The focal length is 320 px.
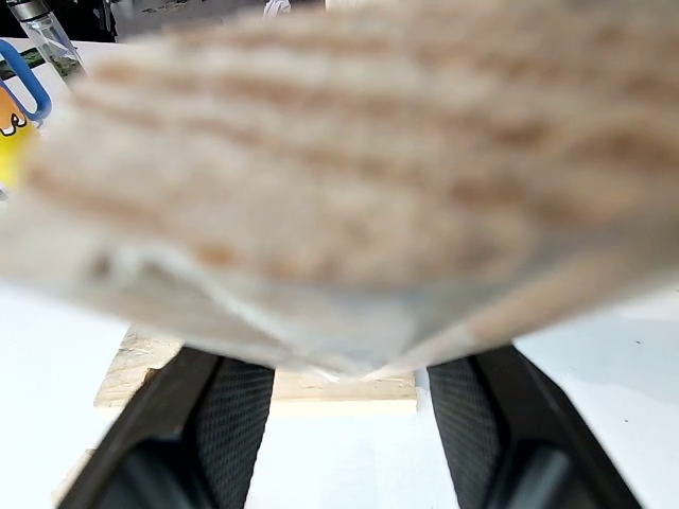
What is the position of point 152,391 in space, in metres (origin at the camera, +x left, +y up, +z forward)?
(0.036, -0.021, 0.061)

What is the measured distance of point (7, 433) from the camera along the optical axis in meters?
0.241

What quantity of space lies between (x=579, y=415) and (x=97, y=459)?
0.087m

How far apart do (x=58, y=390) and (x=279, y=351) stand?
0.982 feet

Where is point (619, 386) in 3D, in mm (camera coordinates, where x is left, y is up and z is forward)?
(-189, -75, 222)

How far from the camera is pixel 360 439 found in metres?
0.212

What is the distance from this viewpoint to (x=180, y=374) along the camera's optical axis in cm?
6.2

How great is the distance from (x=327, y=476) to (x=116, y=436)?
0.177 m

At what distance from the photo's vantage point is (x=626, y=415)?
0.692 ft

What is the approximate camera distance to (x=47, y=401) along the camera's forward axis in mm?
255

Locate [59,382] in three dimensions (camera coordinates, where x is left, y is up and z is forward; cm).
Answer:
(23.6, -8.6, 26.4)

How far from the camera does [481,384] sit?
0.062 meters

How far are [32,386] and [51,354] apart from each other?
0.029 m

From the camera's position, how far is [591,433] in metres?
0.059

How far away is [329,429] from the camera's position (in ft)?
0.715

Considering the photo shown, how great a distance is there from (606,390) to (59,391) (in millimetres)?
414

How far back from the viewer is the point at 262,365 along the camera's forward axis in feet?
0.245
